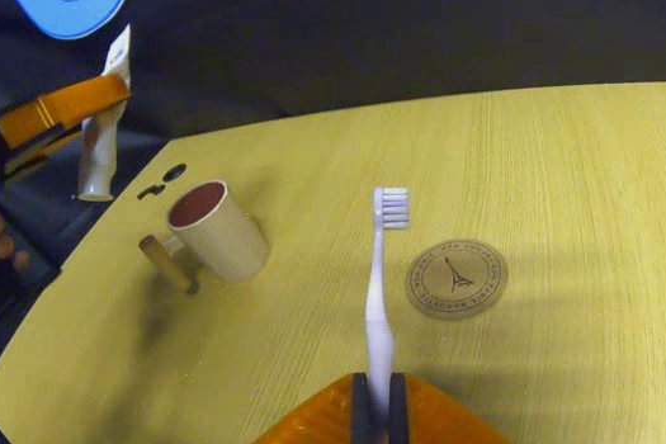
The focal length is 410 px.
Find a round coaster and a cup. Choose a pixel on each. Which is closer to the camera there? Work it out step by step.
Round coaster: at (456, 278), depth ≈ 33.8 cm
Cup: at (218, 234), depth ≈ 38.0 cm
Compare the depths: 33.8 < 38.0
Closer to the camera: round coaster
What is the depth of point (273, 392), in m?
0.299
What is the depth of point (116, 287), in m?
0.485
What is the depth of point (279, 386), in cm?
30.3
